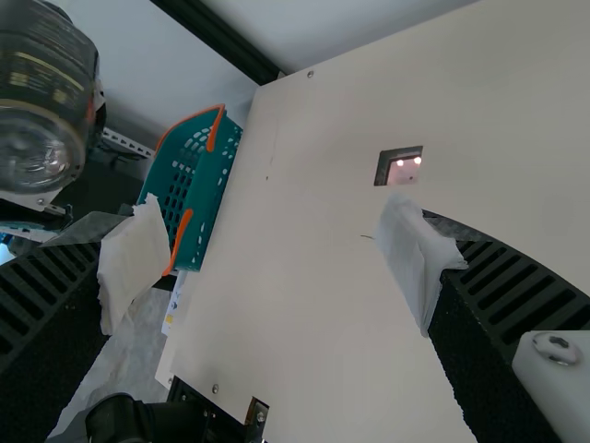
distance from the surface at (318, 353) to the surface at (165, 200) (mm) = 605
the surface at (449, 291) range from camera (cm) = 7.9
